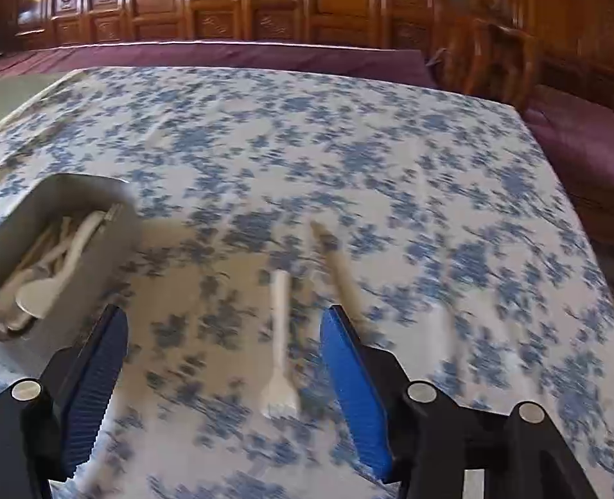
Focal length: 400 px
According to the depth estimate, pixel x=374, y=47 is 122.7 centimetres from the camera.
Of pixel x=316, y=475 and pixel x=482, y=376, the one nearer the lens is pixel x=316, y=475.
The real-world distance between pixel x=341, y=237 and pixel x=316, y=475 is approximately 23.4 centimetres.
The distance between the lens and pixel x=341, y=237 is 40.4 centimetres.
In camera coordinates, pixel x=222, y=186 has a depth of 45.2 centimetres.
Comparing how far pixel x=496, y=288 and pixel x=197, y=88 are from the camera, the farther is pixel x=197, y=88.
